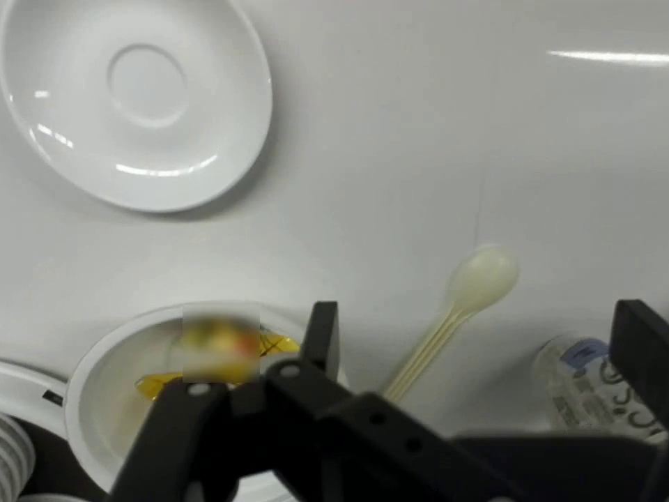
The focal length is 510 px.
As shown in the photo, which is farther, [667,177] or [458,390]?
[458,390]

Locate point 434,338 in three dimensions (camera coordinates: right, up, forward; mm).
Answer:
(67, -58, 336)

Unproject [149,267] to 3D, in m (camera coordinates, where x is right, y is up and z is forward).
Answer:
(-0.106, -0.010, 0.307)

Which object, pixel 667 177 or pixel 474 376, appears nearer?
pixel 667 177

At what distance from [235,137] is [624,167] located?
0.226 meters

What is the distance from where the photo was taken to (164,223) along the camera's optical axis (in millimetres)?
297

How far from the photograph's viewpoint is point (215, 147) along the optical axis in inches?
10.65

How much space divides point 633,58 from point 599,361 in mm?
176

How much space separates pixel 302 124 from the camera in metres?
0.276

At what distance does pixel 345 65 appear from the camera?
0.867 feet

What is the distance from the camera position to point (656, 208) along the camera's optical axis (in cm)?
30.5

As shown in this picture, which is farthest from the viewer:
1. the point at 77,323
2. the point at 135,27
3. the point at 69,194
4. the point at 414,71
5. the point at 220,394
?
the point at 77,323

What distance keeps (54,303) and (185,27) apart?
17.8 centimetres

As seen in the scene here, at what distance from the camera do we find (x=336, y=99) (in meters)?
0.271

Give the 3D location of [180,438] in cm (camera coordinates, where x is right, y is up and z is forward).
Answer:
(-2.8, -3.4, 9.6)

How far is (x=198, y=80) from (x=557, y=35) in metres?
0.186

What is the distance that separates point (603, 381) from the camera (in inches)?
11.16

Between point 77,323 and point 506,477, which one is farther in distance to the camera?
point 77,323

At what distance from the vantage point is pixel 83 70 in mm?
254

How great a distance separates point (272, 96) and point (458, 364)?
21.4 cm

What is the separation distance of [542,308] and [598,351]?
0.142 ft

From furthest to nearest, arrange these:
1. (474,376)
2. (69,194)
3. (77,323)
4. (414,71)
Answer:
(474,376) > (77,323) > (69,194) > (414,71)

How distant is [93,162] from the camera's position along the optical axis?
270 mm
